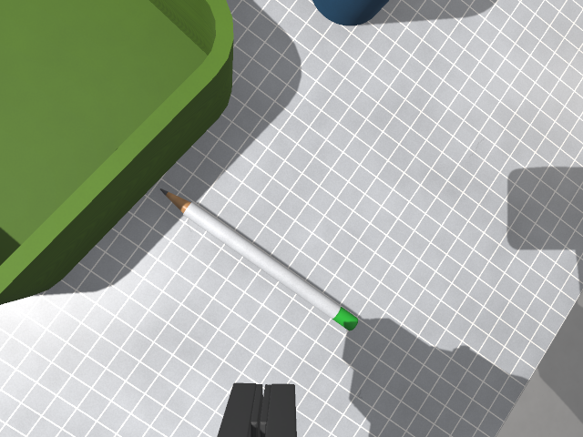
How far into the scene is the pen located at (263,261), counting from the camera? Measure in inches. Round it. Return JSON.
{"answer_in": 10}
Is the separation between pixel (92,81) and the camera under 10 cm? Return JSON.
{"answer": false}
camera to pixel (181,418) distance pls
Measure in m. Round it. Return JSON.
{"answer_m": 0.24}
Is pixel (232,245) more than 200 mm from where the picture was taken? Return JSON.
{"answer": true}
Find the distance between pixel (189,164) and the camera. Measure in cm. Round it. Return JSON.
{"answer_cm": 25}
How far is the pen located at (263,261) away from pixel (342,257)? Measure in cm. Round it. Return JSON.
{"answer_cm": 5}
